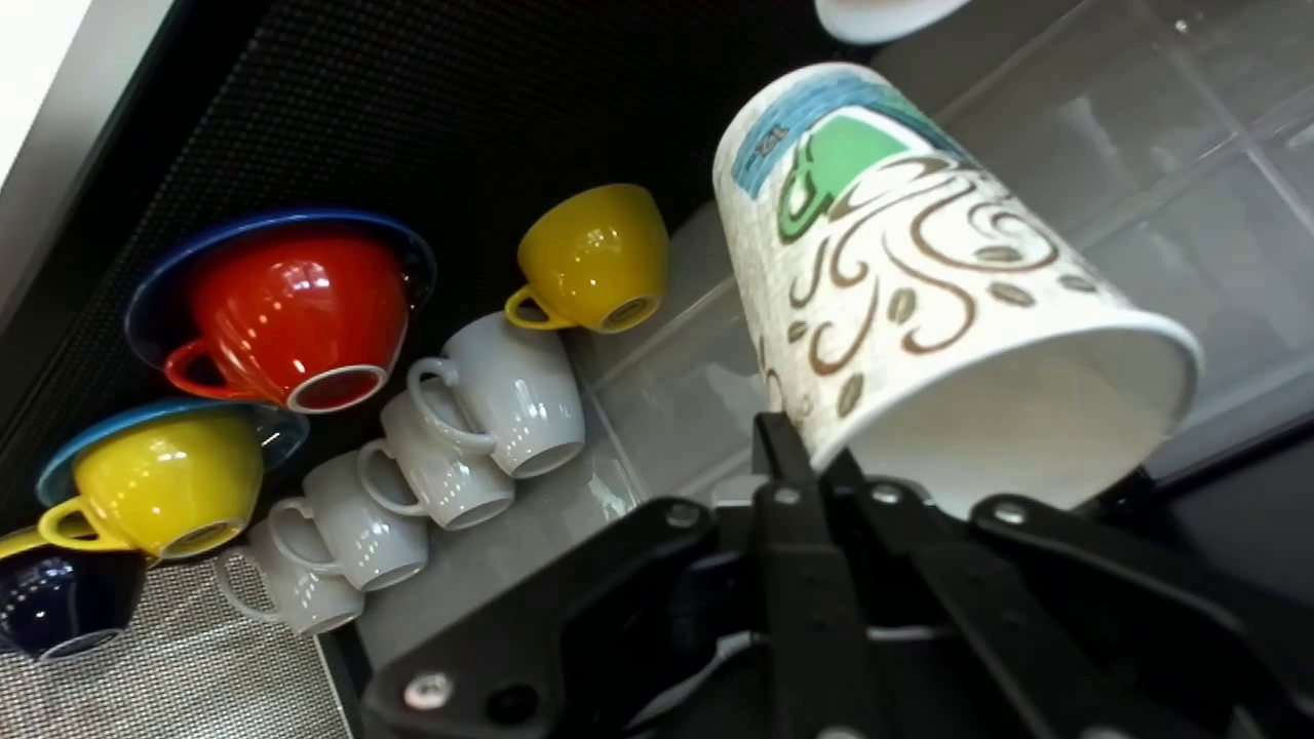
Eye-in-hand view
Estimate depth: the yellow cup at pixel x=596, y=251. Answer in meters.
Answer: approx. 0.428m
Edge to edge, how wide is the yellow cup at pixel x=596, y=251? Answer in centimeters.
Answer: approx. 8.9cm
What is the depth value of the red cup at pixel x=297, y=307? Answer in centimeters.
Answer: approx. 32.3cm
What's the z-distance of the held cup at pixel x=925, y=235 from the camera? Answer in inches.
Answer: approx. 6.0in
